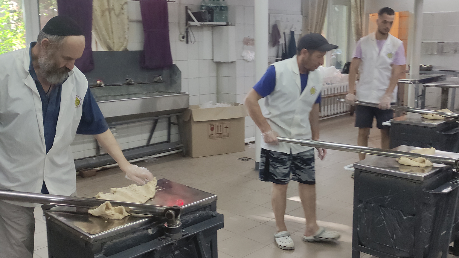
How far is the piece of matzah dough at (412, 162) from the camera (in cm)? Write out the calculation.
Opposite edges: (398, 162), (431, 162)
Real span ~ 18.7 cm
Span in the image = 431 - 398 = 33 px
Focal length ~ 450 px
Depth = focal length * real span / span in the image = 450 * 18.7 / 33 = 255.0 cm
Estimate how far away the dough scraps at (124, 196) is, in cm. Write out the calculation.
Opposite edges: (88, 210), (154, 194)
Real span ~ 28.6 cm
Span in the image = sqrt((154 - 88)**2 + (210 - 194)**2) = 68 px
Depth = focal length * real span / span in the image = 450 * 28.6 / 68 = 189.3 cm
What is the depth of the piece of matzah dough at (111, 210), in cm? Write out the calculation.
Opposite edges: (88, 211), (130, 214)
Real span ~ 15.6 cm
Span in the image = sqrt((130 - 88)**2 + (214 - 211)**2) = 42 px
Depth = focal length * real span / span in the image = 450 * 15.6 / 42 = 167.1 cm
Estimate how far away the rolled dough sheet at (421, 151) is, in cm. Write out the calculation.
Opposite edges: (409, 151), (435, 151)
Real span ~ 15.5 cm
Span in the image = 435 - 409 = 26 px
Depth = focal length * real span / span in the image = 450 * 15.5 / 26 = 268.3 cm
